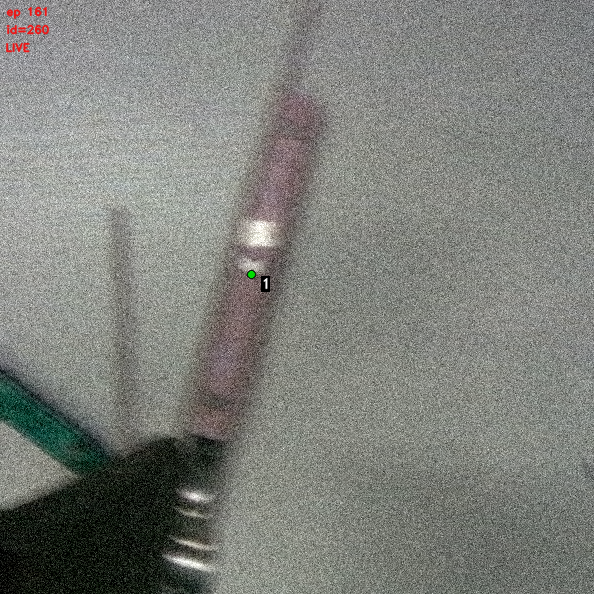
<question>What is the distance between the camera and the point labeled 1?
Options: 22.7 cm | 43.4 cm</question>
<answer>22.7 cm</answer>
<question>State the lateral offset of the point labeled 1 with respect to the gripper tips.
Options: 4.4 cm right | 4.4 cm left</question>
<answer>4.4 cm left</answer>
